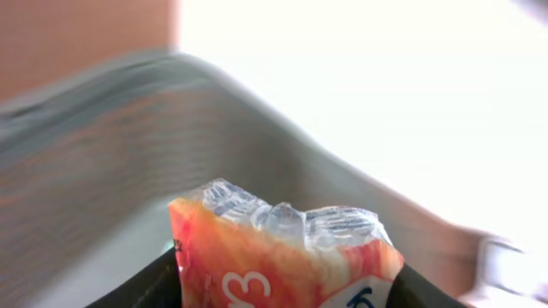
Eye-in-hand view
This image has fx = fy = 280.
Input: Between pixel (92, 14) and pixel (31, 254), what's closest to the camera?
Output: Pixel (31, 254)
Input: I'm wondering how far pixel (98, 204) is from pixel (92, 19). Round it.
Output: Approx. 0.32 m
Input: Between pixel (460, 282) and pixel (92, 14), how far is it? Round it.
Output: Approx. 0.87 m
Input: Quick one: depth of pixel (98, 204)? Round it.
Output: Approx. 0.42 m
Input: In terms of distance from the camera, does pixel (391, 287) exceed pixel (460, 282)?
Output: No
Input: How far away from the viewer does pixel (364, 33) sit? Round it.
Output: Approx. 0.44 m
